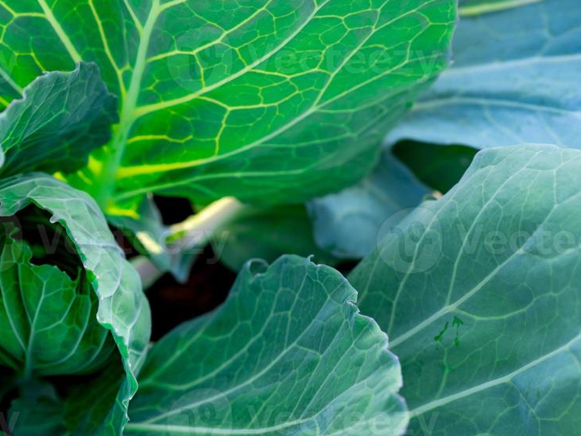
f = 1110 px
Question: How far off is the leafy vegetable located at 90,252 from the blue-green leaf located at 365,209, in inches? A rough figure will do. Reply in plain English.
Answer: Measured in 3D, the distance from the blue-green leaf located at 365,209 to the leafy vegetable located at 90,252 is 6 in.

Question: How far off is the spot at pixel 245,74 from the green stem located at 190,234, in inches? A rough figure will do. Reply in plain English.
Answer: The spot at pixel 245,74 lies at a distance from the green stem located at 190,234 of about 4 in.

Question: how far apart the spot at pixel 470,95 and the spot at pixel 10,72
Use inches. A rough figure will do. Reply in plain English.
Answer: The real-world distance between the spot at pixel 470,95 and the spot at pixel 10,72 is approximately 8 in.

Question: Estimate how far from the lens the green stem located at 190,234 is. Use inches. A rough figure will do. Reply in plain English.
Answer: Along the camera's viewing axis, the green stem located at 190,234 is 20 in out.

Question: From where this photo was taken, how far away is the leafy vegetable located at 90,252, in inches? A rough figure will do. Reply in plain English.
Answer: From the viewpoint of this photo, the leafy vegetable located at 90,252 is 14 in away.

